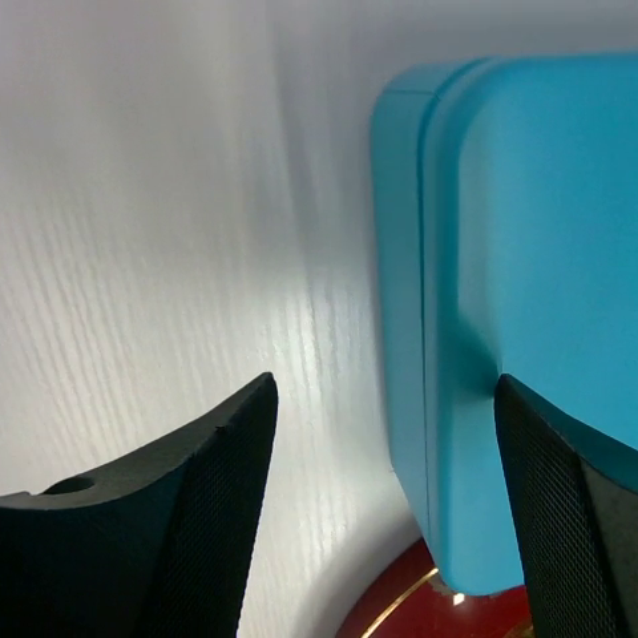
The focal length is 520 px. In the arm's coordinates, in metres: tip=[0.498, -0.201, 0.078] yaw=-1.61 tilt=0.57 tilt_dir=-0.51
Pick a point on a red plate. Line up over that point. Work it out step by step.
Red plate: pixel (431, 608)
Spot straight below the gripper: (342, 313)
Offset right in the image ≈ 0.044 m
Offset up in the image ≈ -0.178 m
Image right, in the arm's axes = (cos(yaw), sin(yaw)) = (cos(-1.61), sin(-1.61)) = (-0.039, -0.999)
Image up, in the arm's axes = (-sin(yaw), cos(yaw)) = (0.999, -0.039)
Move = offset right · image right + offset up · image up = 0.044 · (-0.039, -0.999) + (-0.178) · (0.999, -0.039) = (-0.180, -0.037) m
Goal = tip + move = (0.498, -0.201) + (-0.180, -0.037) = (0.318, -0.238) m
Length of the move = √((-0.180)² + (-0.037)²) = 0.184 m
Lined up already (within 0.02 m)? 0.184 ≥ 0.02, so no
